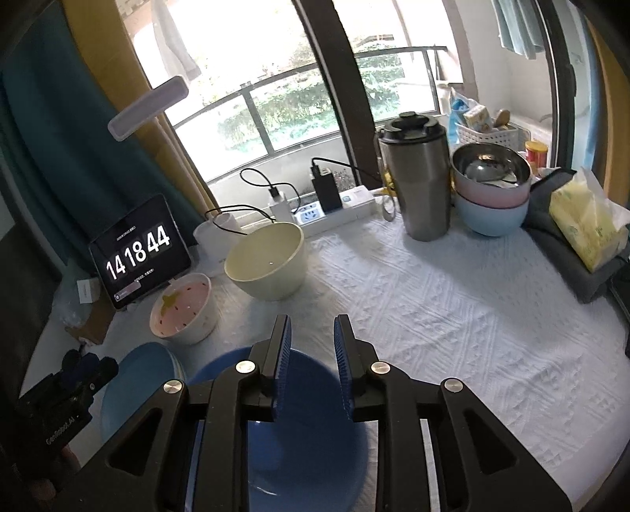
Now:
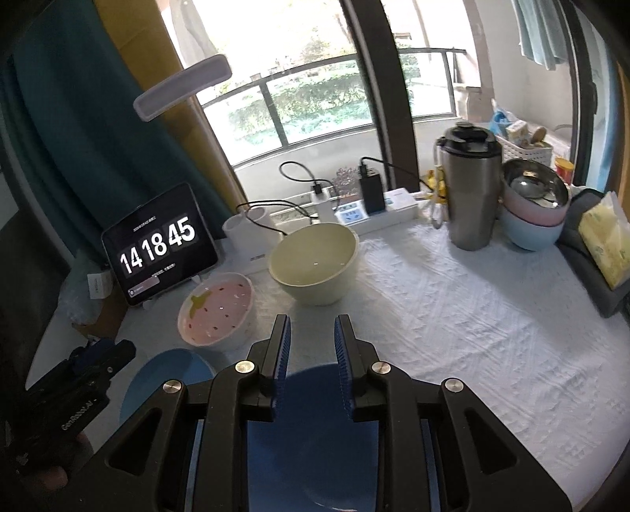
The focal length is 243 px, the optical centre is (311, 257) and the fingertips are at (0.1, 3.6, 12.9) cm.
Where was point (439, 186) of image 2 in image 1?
[386, 179]
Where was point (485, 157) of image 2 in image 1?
[424, 142]
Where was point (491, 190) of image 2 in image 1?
[436, 176]
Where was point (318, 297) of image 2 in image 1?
[269, 293]
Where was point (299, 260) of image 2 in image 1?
[252, 258]
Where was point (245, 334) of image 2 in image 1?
[203, 327]
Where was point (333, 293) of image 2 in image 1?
[281, 288]
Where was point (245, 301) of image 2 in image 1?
[205, 298]
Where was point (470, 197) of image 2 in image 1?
[416, 186]
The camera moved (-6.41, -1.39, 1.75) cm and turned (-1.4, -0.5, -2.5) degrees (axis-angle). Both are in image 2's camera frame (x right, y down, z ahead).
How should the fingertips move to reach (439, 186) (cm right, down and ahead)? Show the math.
Match in image 1: (386, 179)
Lens distortion: too large to triangulate
Depth by eye ≈ 28.4 cm
Right of the camera ≈ 17.2 cm
Down from the camera ≈ -9.5 cm
From the fingertips = (right, down, depth) − fingertips = (17.2, -9.5, 28.4) − (0.1, 3.6, 12.9) = (17.1, -13.1, 15.5) cm
Between the fingers? no
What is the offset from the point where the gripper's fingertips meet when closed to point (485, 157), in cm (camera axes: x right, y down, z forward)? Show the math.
Match in image 1: (424, 142)
Lens distortion: too large to triangulate
Depth by eye ≈ 20.2 cm
Right of the camera ≈ 19.3 cm
Down from the camera ≈ -11.1 cm
From the fingertips = (right, down, depth) − fingertips = (19.3, -11.1, 20.2) − (0.1, 3.6, 12.9) = (19.2, -14.7, 7.3) cm
Between the fingers? no
